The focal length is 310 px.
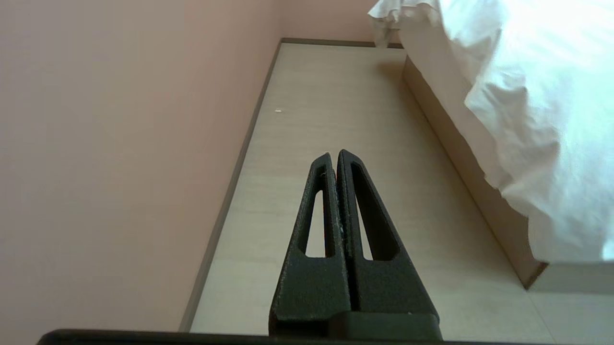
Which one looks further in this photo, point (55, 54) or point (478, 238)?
point (478, 238)

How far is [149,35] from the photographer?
0.512 m

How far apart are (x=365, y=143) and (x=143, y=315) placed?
1112mm

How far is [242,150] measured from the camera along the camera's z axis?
1.269 metres

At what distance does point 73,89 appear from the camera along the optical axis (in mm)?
350

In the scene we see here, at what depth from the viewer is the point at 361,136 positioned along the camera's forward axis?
146.8cm

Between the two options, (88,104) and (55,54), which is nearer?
(55,54)

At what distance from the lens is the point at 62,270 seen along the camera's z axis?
1.135ft

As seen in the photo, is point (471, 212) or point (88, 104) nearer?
point (88, 104)

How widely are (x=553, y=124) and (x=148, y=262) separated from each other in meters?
0.720

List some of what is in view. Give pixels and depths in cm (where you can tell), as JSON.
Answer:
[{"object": "duvet", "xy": [527, 120], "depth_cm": 53.7}, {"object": "bed", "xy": [460, 148]}]

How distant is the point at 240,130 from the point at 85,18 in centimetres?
84.3

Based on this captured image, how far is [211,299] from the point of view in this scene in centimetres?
80.3

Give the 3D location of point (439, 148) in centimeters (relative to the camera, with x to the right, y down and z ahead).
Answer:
(59.0, -12.6, 140.4)

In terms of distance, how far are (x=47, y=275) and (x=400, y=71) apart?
2215mm

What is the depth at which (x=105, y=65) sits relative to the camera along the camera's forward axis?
1.330 ft

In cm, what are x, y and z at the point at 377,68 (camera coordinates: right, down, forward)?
(48.4, -75.5, 219.6)

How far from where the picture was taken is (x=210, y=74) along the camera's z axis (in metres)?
0.831
